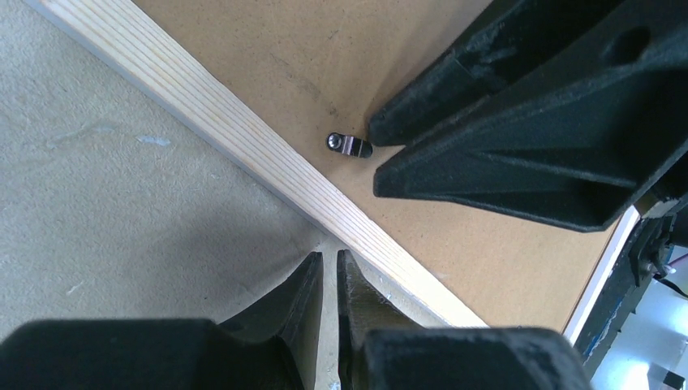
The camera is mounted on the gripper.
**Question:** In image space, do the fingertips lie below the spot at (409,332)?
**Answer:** No.

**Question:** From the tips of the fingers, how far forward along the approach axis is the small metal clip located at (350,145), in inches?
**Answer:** Roughly 1.2 inches.

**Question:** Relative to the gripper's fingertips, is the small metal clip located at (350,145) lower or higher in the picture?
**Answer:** Higher.

